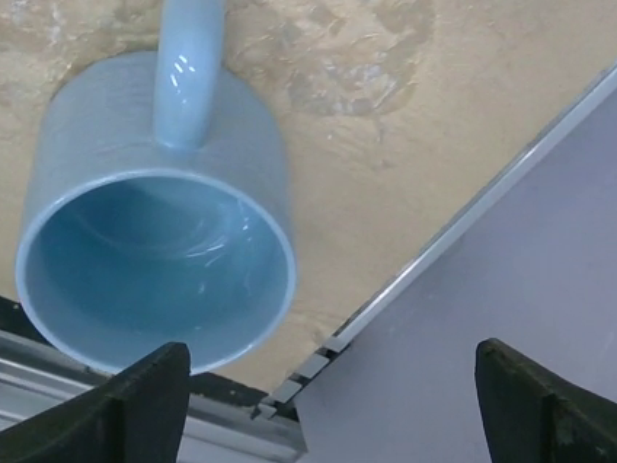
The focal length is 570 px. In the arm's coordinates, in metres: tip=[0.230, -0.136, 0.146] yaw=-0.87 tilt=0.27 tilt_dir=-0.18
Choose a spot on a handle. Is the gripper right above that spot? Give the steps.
Handle: pixel (195, 2)
Spot straight below the gripper: (294, 212)
Error right in the image ~ -0.023 m
Error up in the image ~ 0.066 m
Image right, in the arm's axes = (cos(yaw), sin(yaw)) = (cos(-0.87), sin(-0.87)) = (0.645, -0.764)
Image up, in the arm's axes = (-sin(yaw), cos(yaw)) = (0.764, 0.645)
Move = error right * image right + error up * image up = -0.023 * (0.645, -0.764) + 0.066 * (0.764, 0.645) = (0.036, 0.060) m
New position = tip + move = (0.230, -0.136) + (0.036, 0.060) = (0.266, -0.076) m
Distance to move = sqrt(0.036**2 + 0.060**2) = 0.070 m
Lined up (within 0.02 m)? 0.070 >= 0.02, so no
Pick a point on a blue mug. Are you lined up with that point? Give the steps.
Blue mug: pixel (156, 243)
Spot straight below the gripper: (294, 212)
Error right in the image ~ -0.057 m
Error up in the image ~ -0.045 m
Image right, in the arm's axes = (cos(yaw), sin(yaw)) = (cos(-0.87), sin(-0.87)) = (0.645, -0.764)
Image up, in the arm's axes = (-sin(yaw), cos(yaw)) = (0.764, 0.645)
Move = error right * image right + error up * image up = -0.057 * (0.645, -0.764) + (-0.045) * (0.764, 0.645) = (-0.071, 0.015) m
New position = tip + move = (0.230, -0.136) + (-0.071, 0.015) = (0.159, -0.121) m
Distance to move = sqrt((-0.071)**2 + 0.015**2) = 0.073 m
Lined up (within 0.02 m)? 0.073 >= 0.02, so no
